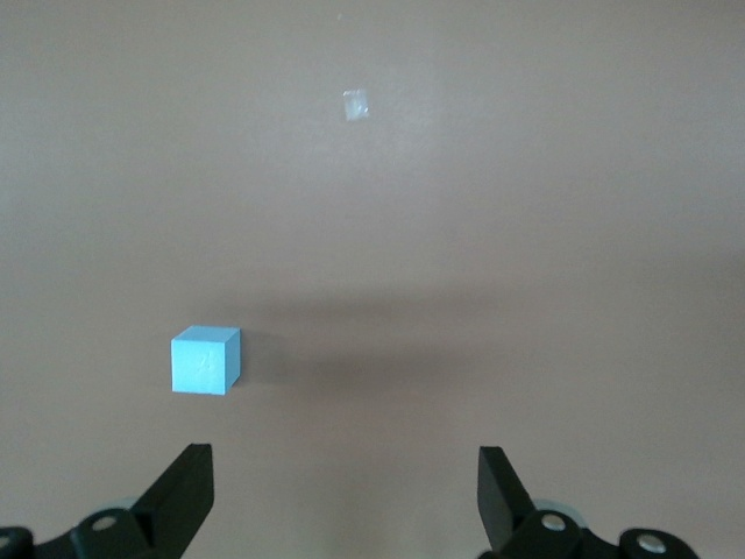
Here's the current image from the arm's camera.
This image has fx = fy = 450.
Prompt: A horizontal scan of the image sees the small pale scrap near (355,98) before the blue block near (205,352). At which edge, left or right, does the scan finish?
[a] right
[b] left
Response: b

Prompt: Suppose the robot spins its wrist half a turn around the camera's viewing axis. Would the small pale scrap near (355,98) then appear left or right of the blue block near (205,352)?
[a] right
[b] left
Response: b

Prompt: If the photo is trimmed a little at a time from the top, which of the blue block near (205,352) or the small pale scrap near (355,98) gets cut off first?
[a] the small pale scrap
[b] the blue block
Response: a

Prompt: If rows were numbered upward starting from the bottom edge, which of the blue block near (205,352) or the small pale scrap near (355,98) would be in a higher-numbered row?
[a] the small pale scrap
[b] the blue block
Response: a

